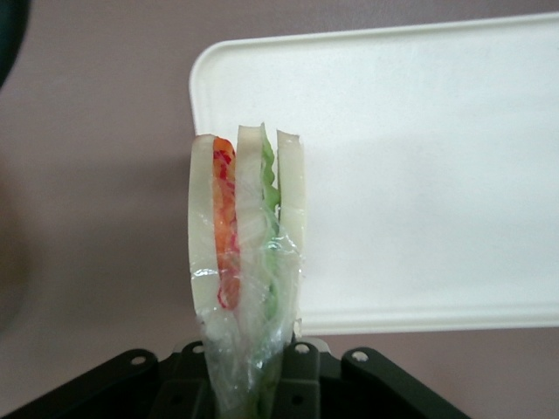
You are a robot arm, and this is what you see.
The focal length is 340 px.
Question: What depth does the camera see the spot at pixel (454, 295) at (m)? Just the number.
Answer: 0.327

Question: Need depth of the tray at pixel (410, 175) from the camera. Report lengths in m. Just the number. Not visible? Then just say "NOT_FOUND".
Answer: 0.292

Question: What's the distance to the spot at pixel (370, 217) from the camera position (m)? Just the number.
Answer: 0.305

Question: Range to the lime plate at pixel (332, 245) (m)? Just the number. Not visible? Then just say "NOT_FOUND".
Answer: NOT_FOUND

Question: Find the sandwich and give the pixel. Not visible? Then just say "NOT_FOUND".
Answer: (249, 253)

